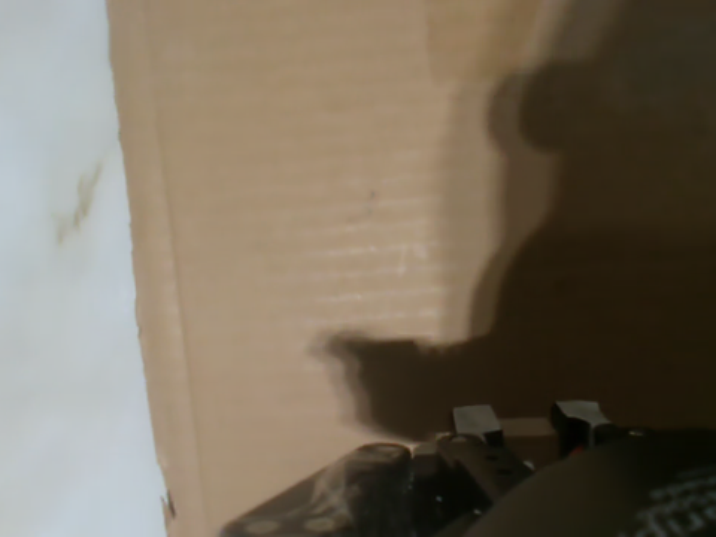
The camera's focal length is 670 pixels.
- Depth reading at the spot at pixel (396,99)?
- Roughly 22.7 cm.
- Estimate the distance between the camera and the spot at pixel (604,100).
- Roughly 21.9 cm.
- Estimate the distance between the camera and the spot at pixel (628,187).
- Roughly 22.0 cm.
